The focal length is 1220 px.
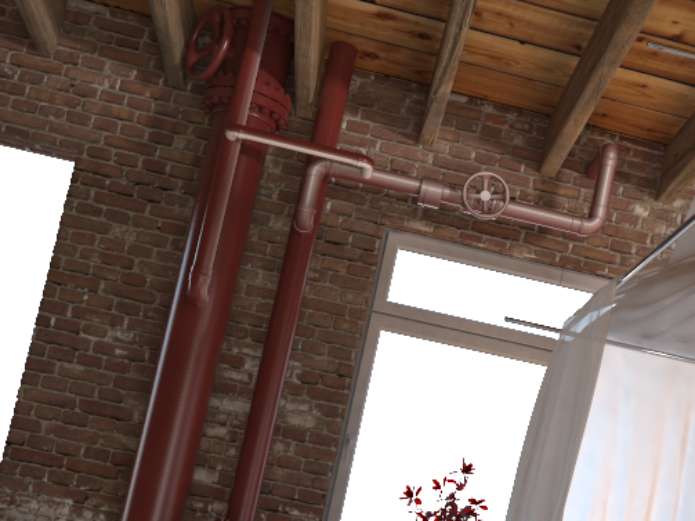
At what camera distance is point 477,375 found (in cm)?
571

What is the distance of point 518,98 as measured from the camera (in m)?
5.81

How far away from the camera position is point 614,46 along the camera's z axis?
4580mm

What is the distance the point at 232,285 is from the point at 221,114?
2.46 ft

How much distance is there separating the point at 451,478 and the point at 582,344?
169 cm

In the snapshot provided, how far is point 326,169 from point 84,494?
1.77m

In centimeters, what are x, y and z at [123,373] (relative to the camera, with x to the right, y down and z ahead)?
(-99, 51, 557)

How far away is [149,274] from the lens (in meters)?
5.68

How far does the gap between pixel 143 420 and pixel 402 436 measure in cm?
118

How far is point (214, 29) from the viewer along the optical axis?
5.62 m

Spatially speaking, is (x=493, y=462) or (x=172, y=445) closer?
(x=172, y=445)

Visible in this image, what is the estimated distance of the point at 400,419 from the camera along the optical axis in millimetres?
5650

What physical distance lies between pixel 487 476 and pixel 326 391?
2.77 ft

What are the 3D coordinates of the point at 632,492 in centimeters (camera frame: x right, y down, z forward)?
(102, 83, 425)

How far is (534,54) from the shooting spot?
5.38 metres

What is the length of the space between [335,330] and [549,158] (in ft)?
4.13

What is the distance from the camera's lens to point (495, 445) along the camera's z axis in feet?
18.5

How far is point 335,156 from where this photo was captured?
5249mm

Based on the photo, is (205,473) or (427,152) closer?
(205,473)

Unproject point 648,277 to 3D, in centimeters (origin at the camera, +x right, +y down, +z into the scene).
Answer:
(94, 5, 380)

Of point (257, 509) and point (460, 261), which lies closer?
point (257, 509)
